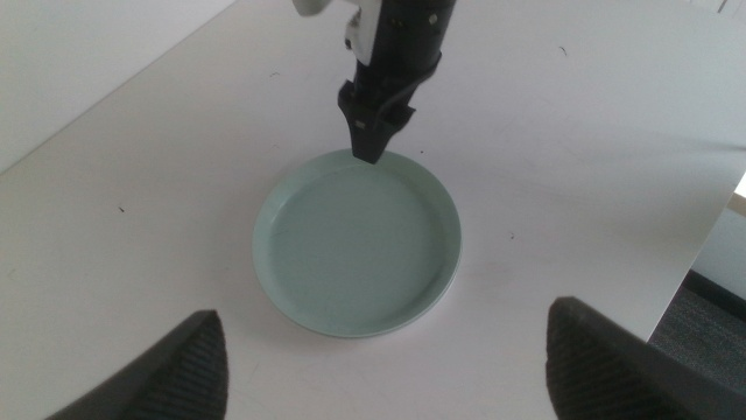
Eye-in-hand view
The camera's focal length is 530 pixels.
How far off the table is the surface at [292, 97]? 0 millimeters
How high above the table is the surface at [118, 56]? 60 millimeters
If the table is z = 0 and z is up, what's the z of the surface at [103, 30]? 96 millimeters
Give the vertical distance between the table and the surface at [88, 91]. 43 millimeters
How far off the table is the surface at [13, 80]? 102 millimeters
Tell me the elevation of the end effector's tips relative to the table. 314 millimeters
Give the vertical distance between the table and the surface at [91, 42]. 91 millimeters
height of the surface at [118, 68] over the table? 48 millimeters
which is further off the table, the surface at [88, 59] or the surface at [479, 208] the surface at [88, 59]
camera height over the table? 429 millimeters
